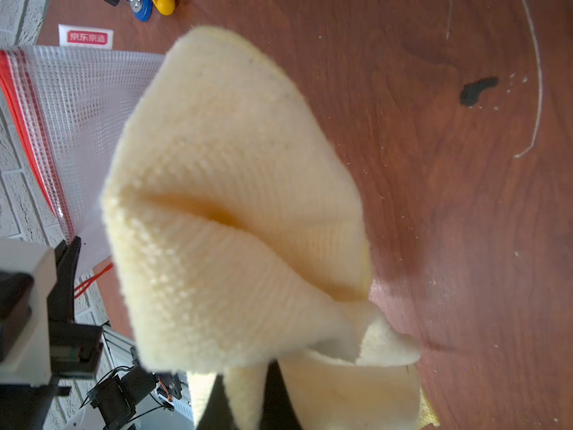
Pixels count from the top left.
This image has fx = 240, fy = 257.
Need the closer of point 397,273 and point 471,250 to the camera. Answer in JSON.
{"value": "point 471,250"}
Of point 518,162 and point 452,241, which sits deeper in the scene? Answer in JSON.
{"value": "point 452,241"}
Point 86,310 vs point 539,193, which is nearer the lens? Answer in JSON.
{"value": "point 539,193"}
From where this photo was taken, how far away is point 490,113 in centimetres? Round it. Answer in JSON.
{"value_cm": 16}
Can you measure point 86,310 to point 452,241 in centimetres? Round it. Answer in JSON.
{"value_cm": 92}
